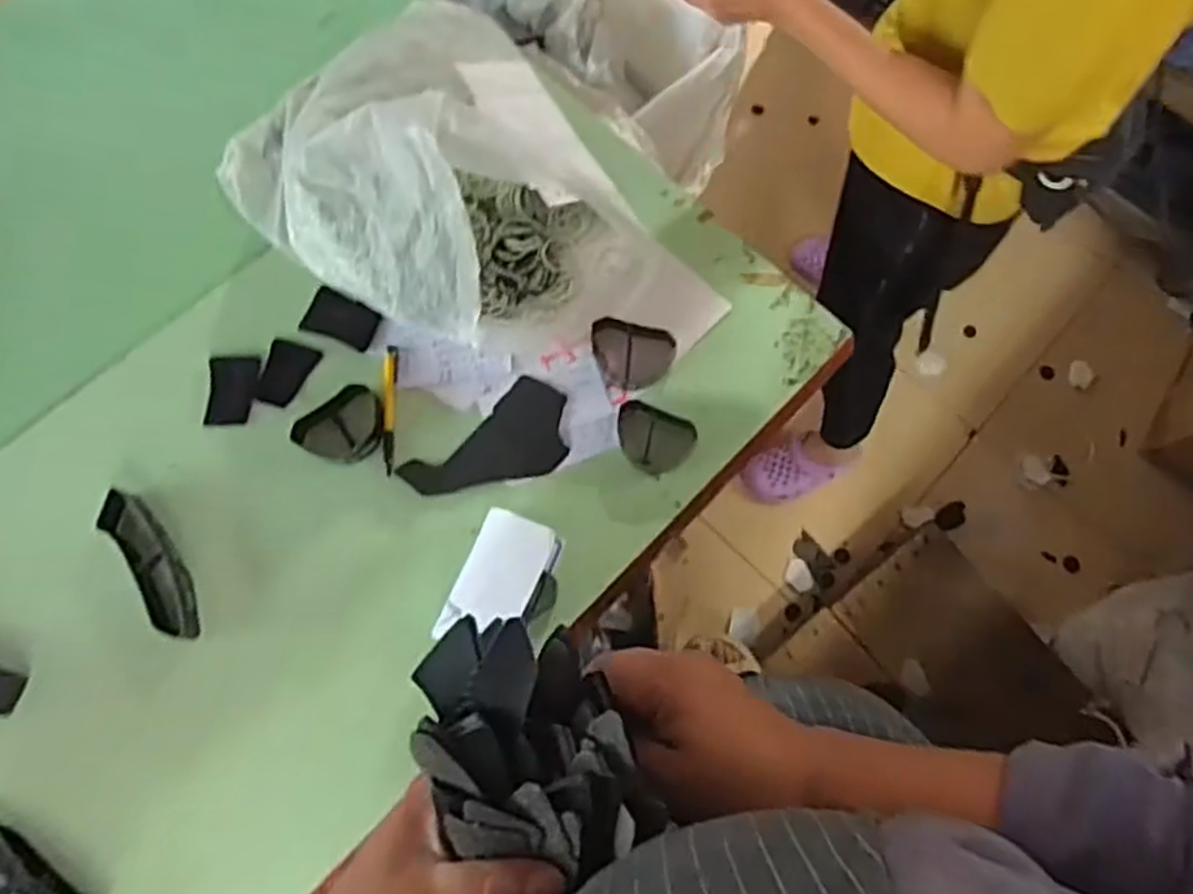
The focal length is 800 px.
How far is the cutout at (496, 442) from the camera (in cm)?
81.3
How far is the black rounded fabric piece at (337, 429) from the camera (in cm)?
80.4
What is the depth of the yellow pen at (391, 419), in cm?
81.9
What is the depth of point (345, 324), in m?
0.854
